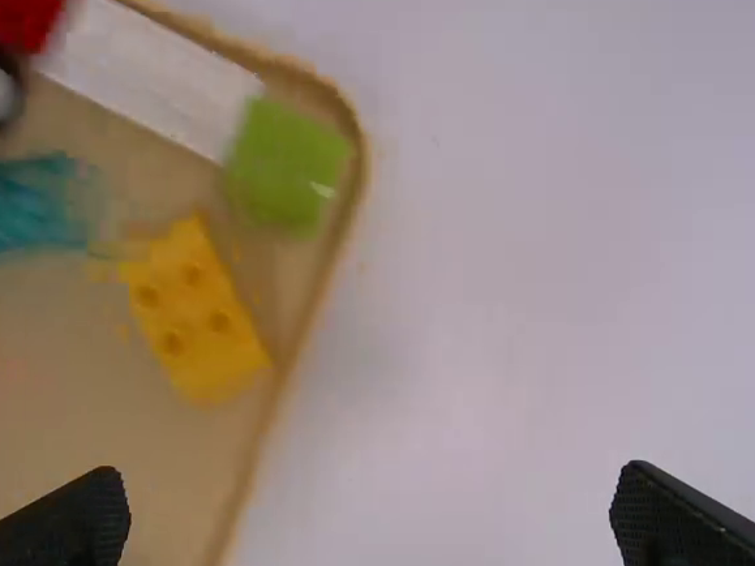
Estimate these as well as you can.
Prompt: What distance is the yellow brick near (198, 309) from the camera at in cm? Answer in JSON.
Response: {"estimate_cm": 16}

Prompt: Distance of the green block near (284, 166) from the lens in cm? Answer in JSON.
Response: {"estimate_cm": 16}

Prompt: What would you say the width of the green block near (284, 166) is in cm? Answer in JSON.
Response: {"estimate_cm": 4}

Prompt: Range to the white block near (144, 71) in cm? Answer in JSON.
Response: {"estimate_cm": 17}

